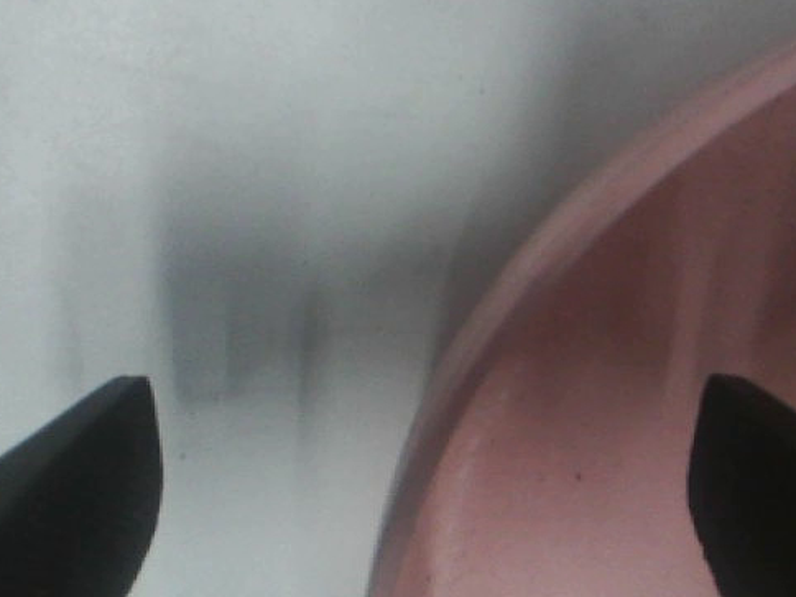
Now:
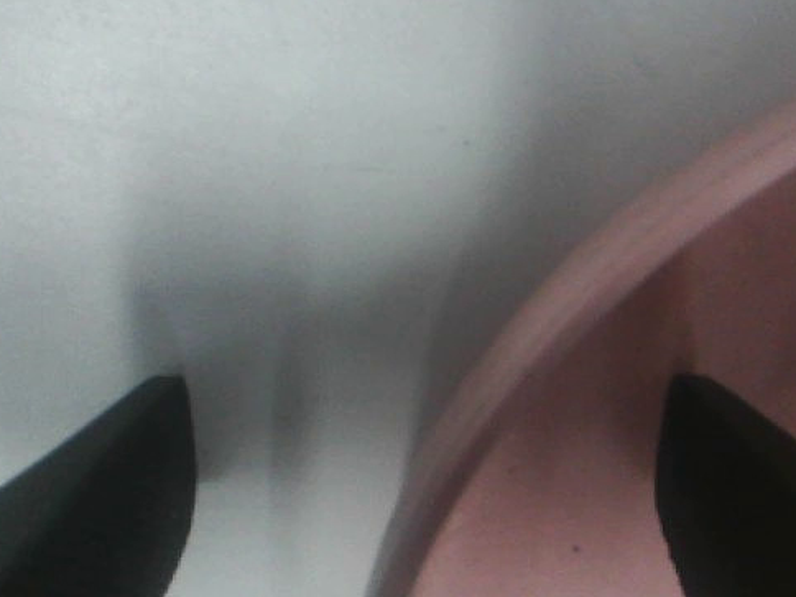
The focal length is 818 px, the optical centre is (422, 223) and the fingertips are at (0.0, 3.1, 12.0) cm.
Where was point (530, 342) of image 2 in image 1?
[530, 267]
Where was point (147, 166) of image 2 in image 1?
[193, 110]
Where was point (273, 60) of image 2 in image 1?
[307, 10]
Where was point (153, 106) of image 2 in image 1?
[199, 52]
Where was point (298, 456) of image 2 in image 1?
[323, 373]
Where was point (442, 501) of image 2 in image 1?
[448, 429]
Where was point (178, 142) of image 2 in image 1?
[221, 87]
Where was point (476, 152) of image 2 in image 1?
[491, 100]
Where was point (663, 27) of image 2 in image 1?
out of view
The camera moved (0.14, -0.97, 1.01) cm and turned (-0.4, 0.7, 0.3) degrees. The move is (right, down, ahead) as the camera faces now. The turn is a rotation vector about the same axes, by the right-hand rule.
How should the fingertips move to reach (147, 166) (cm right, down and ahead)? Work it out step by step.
Same point in image 1: (193, 110)
Lens distortion: small
With the camera's turn undone = (193, 110) rotated by (0.4, -0.7, -0.3) degrees = (181, 105)
Disparity in y = 105 - 166 = -61 px
Pixels from centre = 105 - 223 = -118 px
Depth = (focal length * move down - pixels from centre * move ahead) / disparity = (818 * (-0.97) - (-118) * 1.01) / (-61) = (-793.46 - (-119.18)) / (-61) = -674.28 / (-61) = 11.1 cm
Right of the camera = (x - centre x) * depth / focal length = (147 - 422) * 11.1 / 818 = -3.7 cm
Down from the camera = (y - centre y) * depth / focal length = (166 - 223) * 11.1 / 818 = -0.8 cm
Offset = (right, down, depth) - fingertips = (-3.7, -0.8, 11.1) - (0.0, 3.1, 12.0) = (-3.7, -3.9, -0.9) cm
Is that point where the fingertips would close? no
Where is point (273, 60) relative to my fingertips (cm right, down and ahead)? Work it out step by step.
Same point in image 1: (307, 10)
Lens distortion: small
With the camera's turn undone = (307, 10) rotated by (0.4, -0.7, -0.3) degrees = (295, 4)
Disparity in y = 4 - 60 = -56 px
Pixels from centre = 4 - 223 = -219 px
Depth = (focal length * move down - pixels from centre * move ahead) / disparity = (818 * (-0.97) - (-219) * 1.01) / (-56) = (-793.46 - (-221.19)) / (-56) = -572.27 / (-56) = 10.2 cm
Right of the camera = (x - centre x) * depth / focal length = (273 - 422) * 10.2 / 818 = -1.9 cm
Down from the camera = (y - centre y) * depth / focal length = (60 - 223) * 10.2 / 818 = -2.0 cm
Offset = (right, down, depth) - fingertips = (-1.9, -2.0, 10.2) - (0.0, 3.1, 12.0) = (-1.9, -5.1, -1.8) cm
Is that point where the fingertips would close? no
